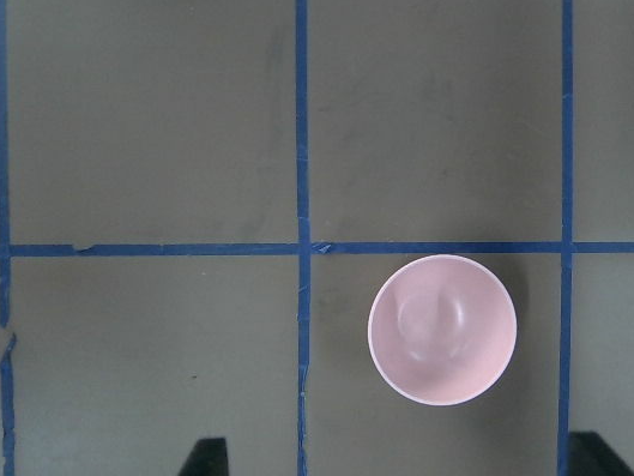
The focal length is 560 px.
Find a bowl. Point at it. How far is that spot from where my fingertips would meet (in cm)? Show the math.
Where the fingertips would meet: pixel (393, 448), depth ≈ 16.0 cm
Bowl: pixel (441, 318), depth ≈ 48.7 cm
Ahead = object depth − fingertip depth = 48.7 − 16.0 = 32.7 cm
Right of the fingertips ≈ 6.7 cm
Down from the fingertips ≈ 0.4 cm
Straight-line distance = √(ahead² + right² + down²) = √(32.7² + 6.7² + 0.4²) = 33.4 cm
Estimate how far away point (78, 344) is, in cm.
45.8
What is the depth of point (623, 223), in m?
0.504
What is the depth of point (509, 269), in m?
0.496
